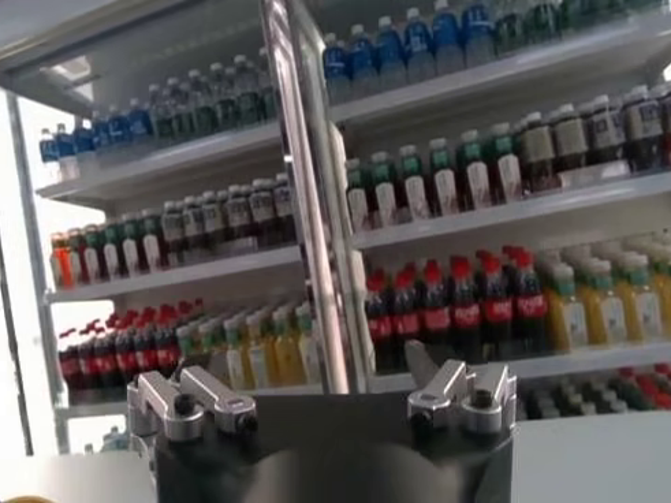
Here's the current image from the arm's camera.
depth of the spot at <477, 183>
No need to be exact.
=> 111 cm from the camera.
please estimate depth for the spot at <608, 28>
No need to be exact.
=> About 107 cm.
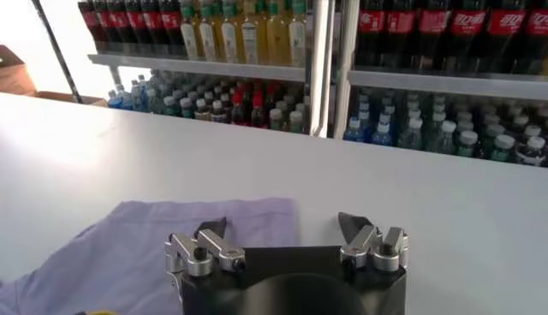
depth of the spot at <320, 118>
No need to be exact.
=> 76 cm from the camera.
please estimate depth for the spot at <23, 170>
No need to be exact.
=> About 30 cm.
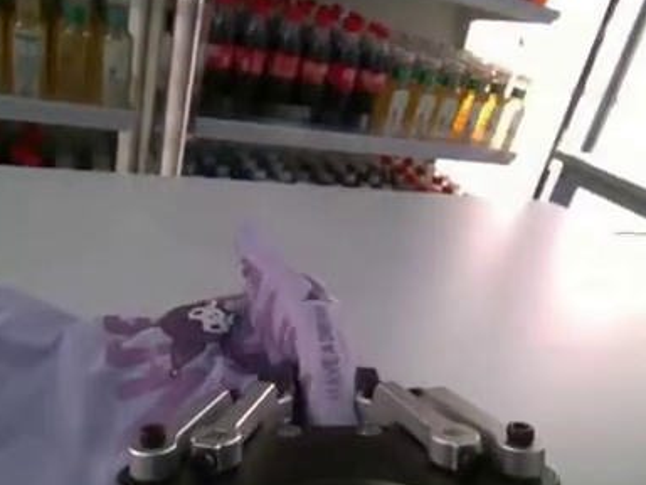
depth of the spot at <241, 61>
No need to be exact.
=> 107 cm from the camera.
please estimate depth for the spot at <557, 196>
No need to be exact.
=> About 139 cm.
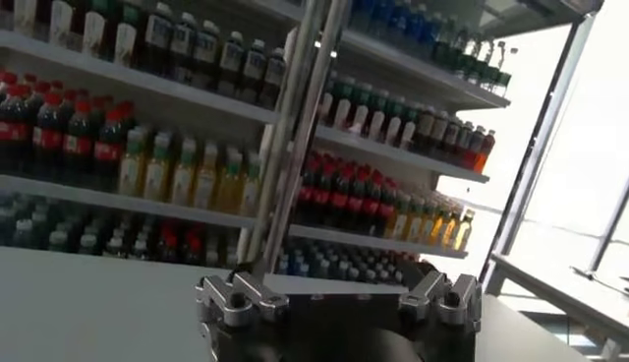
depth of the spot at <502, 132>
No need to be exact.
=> 201 cm from the camera.
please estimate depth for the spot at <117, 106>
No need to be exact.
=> About 103 cm.
